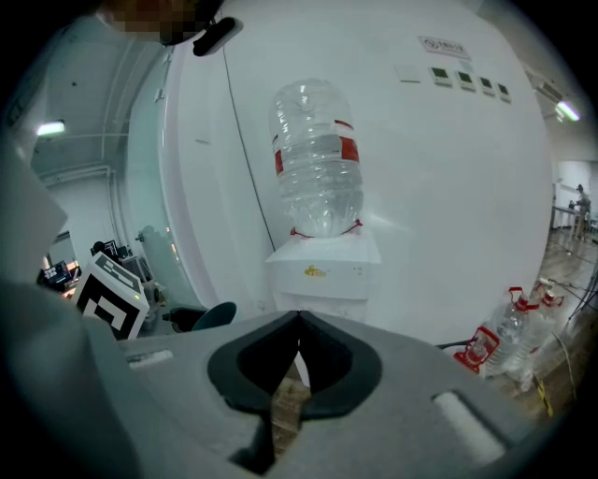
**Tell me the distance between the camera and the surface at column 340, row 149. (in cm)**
29.1 cm

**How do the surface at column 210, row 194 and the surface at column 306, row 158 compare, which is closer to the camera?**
The surface at column 306, row 158

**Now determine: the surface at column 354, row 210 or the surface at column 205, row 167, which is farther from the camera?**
The surface at column 205, row 167

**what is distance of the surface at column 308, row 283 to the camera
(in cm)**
35.1 cm

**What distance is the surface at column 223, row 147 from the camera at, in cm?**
63.9 cm

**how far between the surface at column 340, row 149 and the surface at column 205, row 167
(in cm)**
72.5 cm

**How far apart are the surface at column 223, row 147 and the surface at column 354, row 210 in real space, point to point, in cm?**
75.8 cm

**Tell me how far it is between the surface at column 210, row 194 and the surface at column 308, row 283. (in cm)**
70.6 cm

